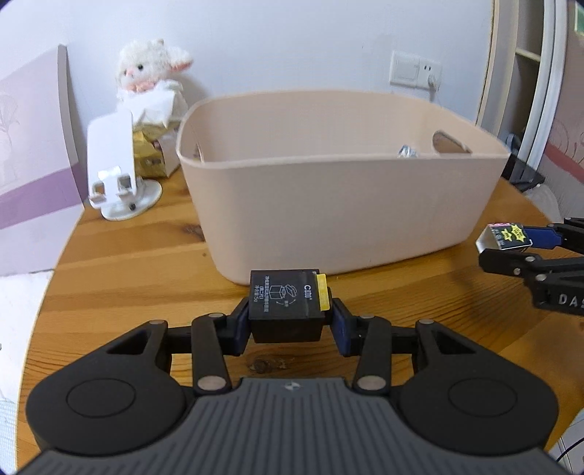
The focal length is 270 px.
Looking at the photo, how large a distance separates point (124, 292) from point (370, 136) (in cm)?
35.3

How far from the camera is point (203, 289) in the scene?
22.4 cm

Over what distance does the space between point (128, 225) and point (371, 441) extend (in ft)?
1.10

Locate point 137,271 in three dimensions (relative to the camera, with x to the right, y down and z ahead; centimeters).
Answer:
(-15.4, 3.3, 23.7)

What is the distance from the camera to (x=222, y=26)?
0.43 metres

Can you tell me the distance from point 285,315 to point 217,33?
1.917ft

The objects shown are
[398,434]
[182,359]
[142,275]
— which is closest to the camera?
[398,434]

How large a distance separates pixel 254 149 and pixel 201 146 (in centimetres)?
8.1

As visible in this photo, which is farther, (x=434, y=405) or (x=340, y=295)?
(x=340, y=295)

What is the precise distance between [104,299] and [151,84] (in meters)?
0.39

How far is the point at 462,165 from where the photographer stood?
0.16 metres

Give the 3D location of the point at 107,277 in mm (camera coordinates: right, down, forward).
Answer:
(-188, 40, 228)

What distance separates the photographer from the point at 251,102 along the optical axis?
0.952 feet

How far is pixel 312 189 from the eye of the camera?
0.505 ft

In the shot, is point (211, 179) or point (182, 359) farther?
point (182, 359)

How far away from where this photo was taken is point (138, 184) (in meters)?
0.34

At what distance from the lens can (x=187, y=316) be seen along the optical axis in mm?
202

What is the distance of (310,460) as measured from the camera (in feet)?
0.12

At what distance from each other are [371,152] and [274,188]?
0.27 meters

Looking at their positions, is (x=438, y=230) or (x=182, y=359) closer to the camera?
(x=182, y=359)

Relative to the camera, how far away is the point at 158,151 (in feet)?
1.13

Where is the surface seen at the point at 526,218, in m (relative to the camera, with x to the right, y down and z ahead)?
(0.369, -0.031, 0.313)

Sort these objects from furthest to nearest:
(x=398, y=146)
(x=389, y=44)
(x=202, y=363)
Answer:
1. (x=389, y=44)
2. (x=398, y=146)
3. (x=202, y=363)
